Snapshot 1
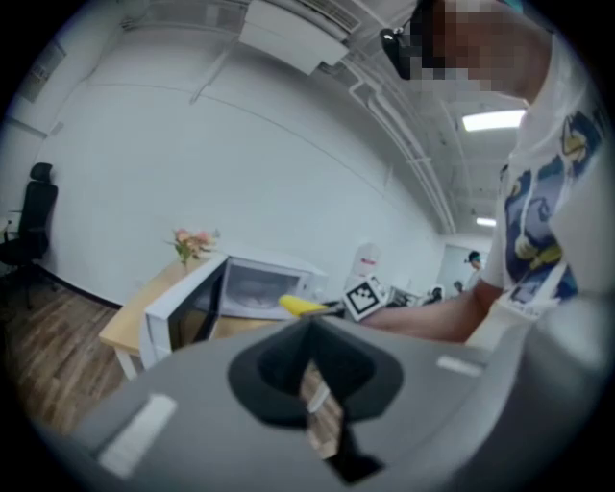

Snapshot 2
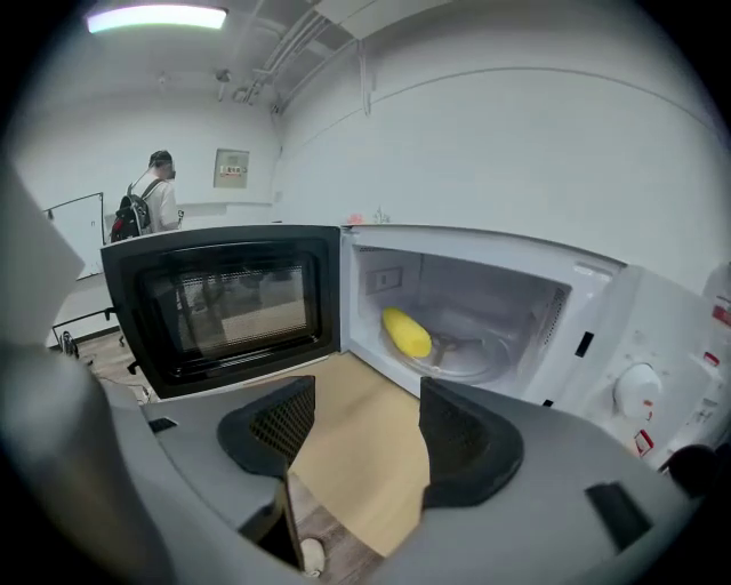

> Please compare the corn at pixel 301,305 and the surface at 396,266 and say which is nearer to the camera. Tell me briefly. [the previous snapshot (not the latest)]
Should be the corn at pixel 301,305.
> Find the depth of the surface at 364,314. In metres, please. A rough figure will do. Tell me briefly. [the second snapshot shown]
Roughly 0.4 m.
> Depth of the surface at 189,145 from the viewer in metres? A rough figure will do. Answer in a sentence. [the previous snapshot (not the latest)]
The depth is 0.8 m.
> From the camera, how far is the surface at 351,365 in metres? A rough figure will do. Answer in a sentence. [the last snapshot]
The camera is 0.3 m from the surface at 351,365.
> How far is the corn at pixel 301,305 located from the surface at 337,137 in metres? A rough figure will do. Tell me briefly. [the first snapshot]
2.0 m
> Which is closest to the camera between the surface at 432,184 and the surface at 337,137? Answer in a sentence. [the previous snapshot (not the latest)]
The surface at 337,137 is closer.
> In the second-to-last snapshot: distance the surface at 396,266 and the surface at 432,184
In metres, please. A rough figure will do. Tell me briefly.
Around 1.9 m, point to point.
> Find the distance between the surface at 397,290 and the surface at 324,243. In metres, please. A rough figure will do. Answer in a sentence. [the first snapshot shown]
That's roughly 2.2 m.
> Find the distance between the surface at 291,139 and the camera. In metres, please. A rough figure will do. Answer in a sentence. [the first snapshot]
The depth is 1.3 m.
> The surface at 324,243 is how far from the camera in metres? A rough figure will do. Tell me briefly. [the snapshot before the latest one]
Maybe 1.7 m.
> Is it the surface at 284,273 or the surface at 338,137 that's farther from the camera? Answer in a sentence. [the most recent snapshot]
The more distant is the surface at 338,137.
